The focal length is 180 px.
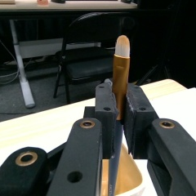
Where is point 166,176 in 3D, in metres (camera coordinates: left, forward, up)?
(-0.027, 0.068, -0.031)

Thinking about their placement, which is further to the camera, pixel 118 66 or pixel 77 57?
pixel 77 57

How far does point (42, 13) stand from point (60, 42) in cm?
72.1

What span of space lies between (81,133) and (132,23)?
1103 millimetres

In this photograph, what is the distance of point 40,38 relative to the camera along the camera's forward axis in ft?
5.605

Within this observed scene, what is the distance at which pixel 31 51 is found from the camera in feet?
5.183

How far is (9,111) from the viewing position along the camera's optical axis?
1.421 meters

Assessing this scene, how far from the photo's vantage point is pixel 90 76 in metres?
1.094

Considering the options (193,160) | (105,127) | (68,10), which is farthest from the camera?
(68,10)

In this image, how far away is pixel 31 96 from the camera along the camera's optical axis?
151.8cm

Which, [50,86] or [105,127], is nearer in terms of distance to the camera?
[105,127]

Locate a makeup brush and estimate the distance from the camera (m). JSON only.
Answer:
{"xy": [121, 77], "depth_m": 0.097}

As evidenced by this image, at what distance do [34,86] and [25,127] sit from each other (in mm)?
1357

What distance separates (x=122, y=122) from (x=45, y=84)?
1.729 metres

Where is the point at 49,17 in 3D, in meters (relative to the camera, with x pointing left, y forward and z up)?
(0.257, 0.951, 0.428)

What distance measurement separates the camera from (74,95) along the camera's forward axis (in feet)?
5.231

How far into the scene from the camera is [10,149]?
1.152 ft

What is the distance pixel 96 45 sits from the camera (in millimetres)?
1513
